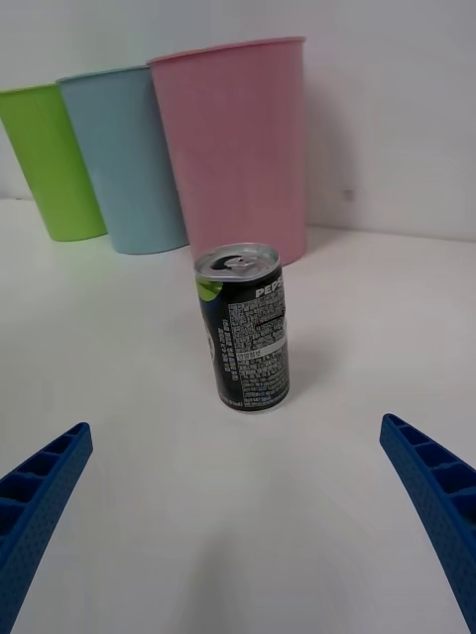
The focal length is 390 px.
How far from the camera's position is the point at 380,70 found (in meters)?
0.419

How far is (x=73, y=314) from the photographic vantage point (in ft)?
1.382

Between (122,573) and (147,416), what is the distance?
105mm

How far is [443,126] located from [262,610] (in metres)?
0.468

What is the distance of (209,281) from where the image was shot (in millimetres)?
220

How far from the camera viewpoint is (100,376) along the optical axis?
32.2 centimetres

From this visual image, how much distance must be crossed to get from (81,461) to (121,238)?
1.506 ft

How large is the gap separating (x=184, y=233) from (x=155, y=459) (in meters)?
0.367

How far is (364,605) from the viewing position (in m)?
0.164

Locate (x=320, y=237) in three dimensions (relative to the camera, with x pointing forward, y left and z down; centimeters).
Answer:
(51.9, -11.6, -11.0)

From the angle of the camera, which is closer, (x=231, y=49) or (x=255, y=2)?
(x=231, y=49)

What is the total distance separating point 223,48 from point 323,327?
25.5cm

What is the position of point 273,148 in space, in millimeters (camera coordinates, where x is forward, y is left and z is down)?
(386, -39, -171)

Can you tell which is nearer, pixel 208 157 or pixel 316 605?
pixel 316 605

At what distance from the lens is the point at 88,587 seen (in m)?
0.184

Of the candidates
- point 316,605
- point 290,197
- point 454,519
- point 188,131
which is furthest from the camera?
point 290,197

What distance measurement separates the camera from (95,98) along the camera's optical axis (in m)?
0.439

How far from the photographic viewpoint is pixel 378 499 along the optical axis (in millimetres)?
203

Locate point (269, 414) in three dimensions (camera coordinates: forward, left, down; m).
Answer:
(0.263, -0.024, 0.064)

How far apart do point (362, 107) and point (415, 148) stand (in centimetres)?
7.7

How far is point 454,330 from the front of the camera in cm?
31.4

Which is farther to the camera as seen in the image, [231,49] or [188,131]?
[188,131]

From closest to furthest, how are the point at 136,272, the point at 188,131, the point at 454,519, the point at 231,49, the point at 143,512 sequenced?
the point at 454,519
the point at 143,512
the point at 231,49
the point at 188,131
the point at 136,272
